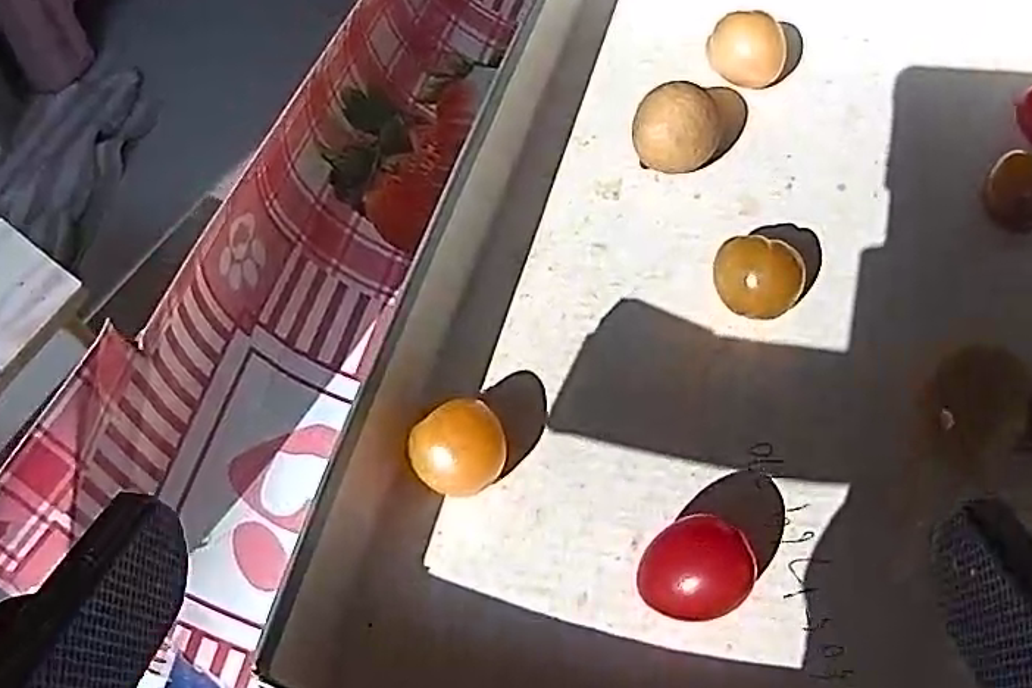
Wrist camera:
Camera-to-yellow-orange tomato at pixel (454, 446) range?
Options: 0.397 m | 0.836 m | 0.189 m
0.189 m
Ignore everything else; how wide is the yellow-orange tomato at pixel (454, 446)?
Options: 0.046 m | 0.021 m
0.021 m
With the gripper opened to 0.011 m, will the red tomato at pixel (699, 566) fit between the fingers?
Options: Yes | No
No
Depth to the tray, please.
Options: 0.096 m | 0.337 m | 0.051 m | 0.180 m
0.180 m
